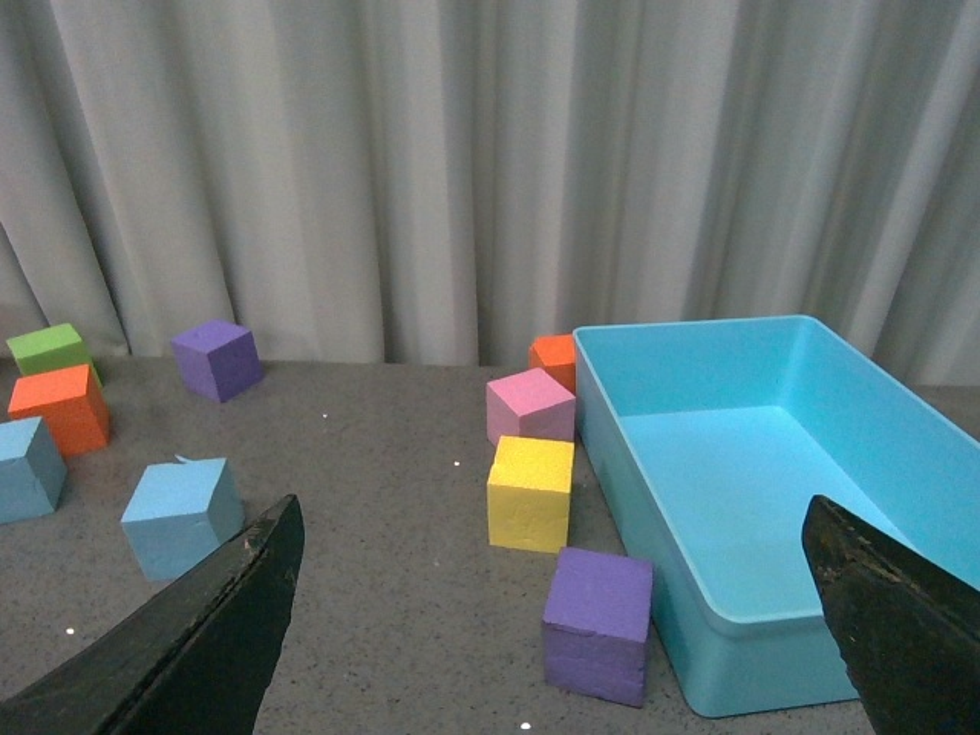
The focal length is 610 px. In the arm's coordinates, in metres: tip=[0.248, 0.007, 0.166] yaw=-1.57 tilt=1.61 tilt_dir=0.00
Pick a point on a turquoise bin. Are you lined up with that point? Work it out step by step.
Turquoise bin: pixel (674, 642)
Spot straight below the gripper: below the picture
Offset right in the picture ~ 0.092 m
Offset up in the picture ~ 0.163 m
Picture right, in the arm's axes = (cos(yaw), sin(yaw)) = (cos(-1.57), sin(-1.57)) = (0.001, -1.000)
Picture up, in the arm's axes = (-sin(yaw), cos(yaw)) = (1.000, 0.001)
Move = offset right * picture right + offset up * picture up = 0.092 * (0.001, -1.000) + 0.163 * (1.000, 0.001) = (0.163, -0.092) m
Target = tip + move = (0.248, 0.007) + (0.163, -0.092) = (0.411, -0.085) m
Length of the move = sqrt(0.163**2 + (-0.092)**2) = 0.187 m
Lined up (within 0.02 m)? 0.187 >= 0.02, so no
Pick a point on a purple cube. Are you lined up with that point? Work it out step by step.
Purple cube: pixel (599, 619)
Spot straight below the gripper: below the picture
Offset right in the picture ~ 0.045 m
Offset up in the picture ~ 0.154 m
Picture right, in the arm's axes = (cos(yaw), sin(yaw)) = (cos(-1.57), sin(-1.57)) = (0.001, -1.000)
Picture up, in the arm's axes = (-sin(yaw), cos(yaw)) = (1.000, 0.001)
Move = offset right * picture right + offset up * picture up = 0.045 * (0.001, -1.000) + 0.154 * (1.000, 0.001) = (0.154, -0.045) m
Target = tip + move = (0.248, 0.007) + (0.154, -0.045) = (0.402, -0.038) m
Length of the move = sqrt(0.154**2 + (-0.045)**2) = 0.160 m
Lined up (within 0.02 m)? 0.160 >= 0.02, so no
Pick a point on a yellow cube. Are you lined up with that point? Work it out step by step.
Yellow cube: pixel (521, 467)
Spot straight below the gripper: below the picture
Offset right in the picture ~ 0.008 m
Offset up in the picture ~ 0.276 m
Picture right, in the arm's axes = (cos(yaw), sin(yaw)) = (cos(-1.57), sin(-1.57)) = (0.001, -1.000)
Picture up, in the arm's axes = (-sin(yaw), cos(yaw)) = (1.000, 0.001)
Move = offset right * picture right + offset up * picture up = 0.008 * (0.001, -1.000) + 0.276 * (1.000, 0.001) = (0.276, -0.008) m
Target = tip + move = (0.248, 0.007) + (0.276, -0.008) = (0.524, -0.001) m
Length of the move = sqrt(0.276**2 + (-0.008)**2) = 0.276 m
Lined up (within 0.02 m)? 0.276 >= 0.02, so no
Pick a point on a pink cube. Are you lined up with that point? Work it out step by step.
Pink cube: pixel (529, 406)
Spot straight below the gripper: below the picture
Offset right in the picture ~ 0.017 m
Offset up in the picture ~ 0.361 m
Picture right, in the arm's axes = (cos(yaw), sin(yaw)) = (cos(-1.57), sin(-1.57)) = (0.001, -1.000)
Picture up, in the arm's axes = (-sin(yaw), cos(yaw)) = (1.000, 0.001)
Move = offset right * picture right + offset up * picture up = 0.017 * (0.001, -1.000) + 0.361 * (1.000, 0.001) = (0.361, -0.017) m
Target = tip + move = (0.248, 0.007) + (0.361, -0.017) = (0.609, -0.010) m
Length of the move = sqrt(0.361**2 + (-0.017)**2) = 0.361 m
Lined up (within 0.02 m)? 0.361 >= 0.02, so no
